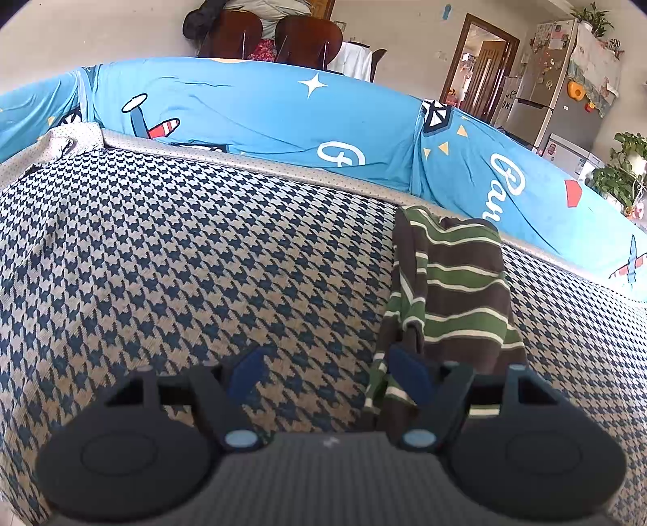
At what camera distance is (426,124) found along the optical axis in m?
0.422

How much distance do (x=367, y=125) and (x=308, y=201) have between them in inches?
6.69

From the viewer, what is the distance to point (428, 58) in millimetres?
3040

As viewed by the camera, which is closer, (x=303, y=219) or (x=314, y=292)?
(x=314, y=292)

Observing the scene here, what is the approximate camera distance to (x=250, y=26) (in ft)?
3.641

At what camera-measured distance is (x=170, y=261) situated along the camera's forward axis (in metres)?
0.262

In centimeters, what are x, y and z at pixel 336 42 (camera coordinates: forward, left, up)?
(121.8, -3.6, 123.4)

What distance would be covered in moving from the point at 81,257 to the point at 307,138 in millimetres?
368

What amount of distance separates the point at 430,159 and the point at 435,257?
20.2cm

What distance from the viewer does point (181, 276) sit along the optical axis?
252 millimetres

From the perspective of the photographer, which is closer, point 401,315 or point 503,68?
point 401,315

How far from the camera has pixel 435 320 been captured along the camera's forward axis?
0.893 feet

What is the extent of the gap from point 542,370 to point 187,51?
1977mm

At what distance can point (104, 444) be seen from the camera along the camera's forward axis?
0.045 m

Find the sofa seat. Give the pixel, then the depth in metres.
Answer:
[162,251], 0.269 metres

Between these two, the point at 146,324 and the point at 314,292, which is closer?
the point at 146,324

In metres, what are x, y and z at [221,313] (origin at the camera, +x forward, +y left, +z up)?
(0.237, 0.089, -0.028)

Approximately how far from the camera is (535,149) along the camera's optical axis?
1754 millimetres
